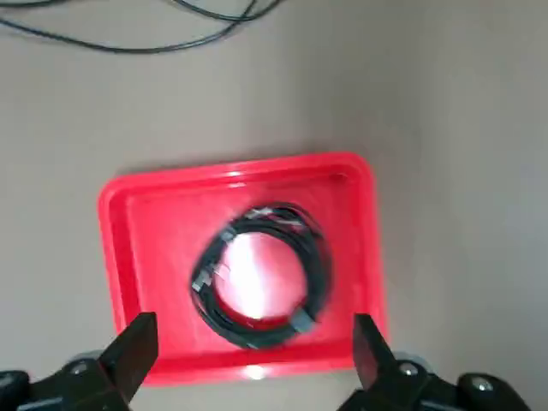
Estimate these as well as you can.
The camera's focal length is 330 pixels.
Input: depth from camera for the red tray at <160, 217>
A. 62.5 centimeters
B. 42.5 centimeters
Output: B. 42.5 centimeters
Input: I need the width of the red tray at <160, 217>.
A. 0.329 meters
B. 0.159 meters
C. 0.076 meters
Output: A. 0.329 meters
